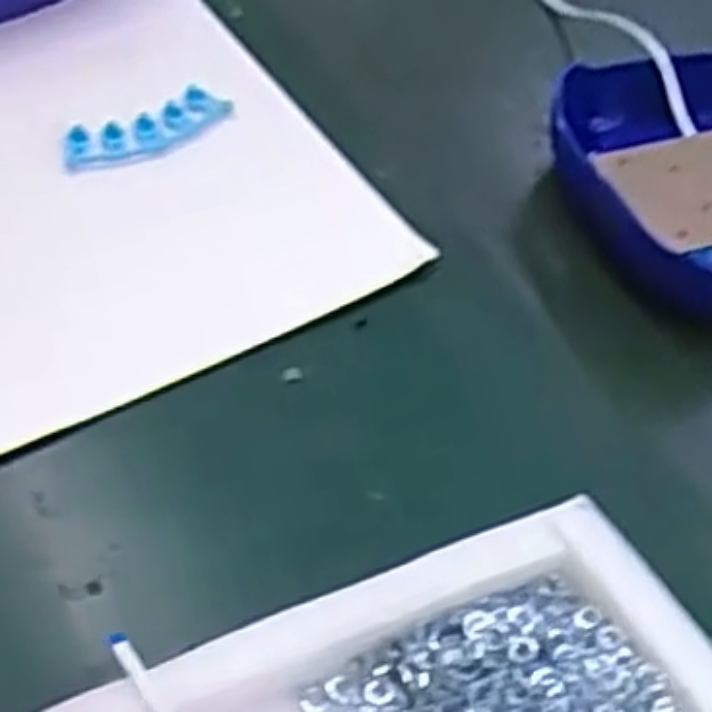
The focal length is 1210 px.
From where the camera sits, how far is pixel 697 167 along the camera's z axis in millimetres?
668

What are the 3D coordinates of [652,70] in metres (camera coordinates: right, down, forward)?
(0.159, -0.152, 0.690)

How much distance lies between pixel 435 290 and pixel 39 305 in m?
0.34

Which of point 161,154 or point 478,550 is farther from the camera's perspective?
point 161,154

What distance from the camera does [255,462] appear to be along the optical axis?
539mm

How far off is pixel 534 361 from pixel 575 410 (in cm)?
2.9

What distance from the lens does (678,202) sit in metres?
0.64

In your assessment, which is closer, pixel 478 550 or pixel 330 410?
pixel 478 550

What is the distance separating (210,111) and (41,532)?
26.9 cm

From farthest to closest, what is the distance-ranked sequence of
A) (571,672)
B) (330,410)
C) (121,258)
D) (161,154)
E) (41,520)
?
(121,258) > (161,154) > (330,410) > (41,520) > (571,672)

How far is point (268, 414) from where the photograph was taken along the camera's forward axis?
1.806 ft

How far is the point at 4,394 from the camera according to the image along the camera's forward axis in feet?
2.98

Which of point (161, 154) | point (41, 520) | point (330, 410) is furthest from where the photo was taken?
point (161, 154)

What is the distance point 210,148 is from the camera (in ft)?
2.20

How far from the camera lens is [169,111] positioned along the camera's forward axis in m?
0.66

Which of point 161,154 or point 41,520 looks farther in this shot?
point 161,154

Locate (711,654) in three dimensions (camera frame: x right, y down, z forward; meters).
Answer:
(0.134, 0.113, 0.460)

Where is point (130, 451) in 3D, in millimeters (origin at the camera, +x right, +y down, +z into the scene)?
(-99, 42, 528)

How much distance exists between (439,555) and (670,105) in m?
0.34

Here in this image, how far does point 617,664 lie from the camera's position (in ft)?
1.45

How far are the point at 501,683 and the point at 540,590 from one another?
0.04 meters

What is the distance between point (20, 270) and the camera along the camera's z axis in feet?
2.62

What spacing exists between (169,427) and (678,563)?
8.90 inches
